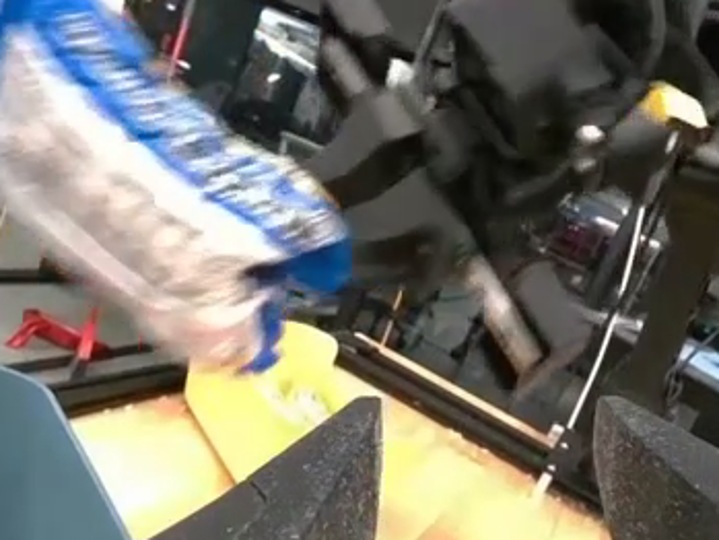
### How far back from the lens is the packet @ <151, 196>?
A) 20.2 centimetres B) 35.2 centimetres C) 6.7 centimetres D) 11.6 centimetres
A) 20.2 centimetres

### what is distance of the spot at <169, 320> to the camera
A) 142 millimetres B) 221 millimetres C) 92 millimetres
B) 221 millimetres

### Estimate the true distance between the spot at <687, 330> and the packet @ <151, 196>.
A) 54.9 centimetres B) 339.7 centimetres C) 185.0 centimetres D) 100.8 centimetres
A) 54.9 centimetres

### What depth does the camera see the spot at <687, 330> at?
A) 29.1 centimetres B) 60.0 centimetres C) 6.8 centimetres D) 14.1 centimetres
B) 60.0 centimetres

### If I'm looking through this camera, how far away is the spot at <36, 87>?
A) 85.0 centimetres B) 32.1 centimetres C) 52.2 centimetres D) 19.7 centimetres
D) 19.7 centimetres

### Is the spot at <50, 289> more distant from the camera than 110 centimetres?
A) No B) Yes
B) Yes

